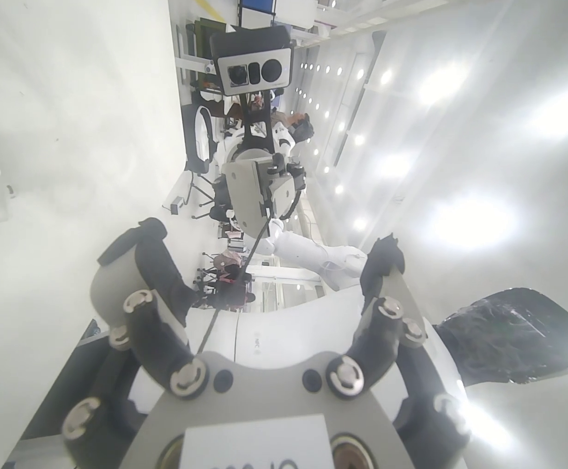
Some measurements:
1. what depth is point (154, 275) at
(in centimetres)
Approx. 8.8 centimetres.
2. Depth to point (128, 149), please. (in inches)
Approx. 13.8 inches.
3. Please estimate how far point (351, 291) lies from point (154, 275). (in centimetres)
Approx. 47.6 centimetres.
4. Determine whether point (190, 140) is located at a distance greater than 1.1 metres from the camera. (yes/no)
Yes.
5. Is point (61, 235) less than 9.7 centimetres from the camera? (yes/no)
No.
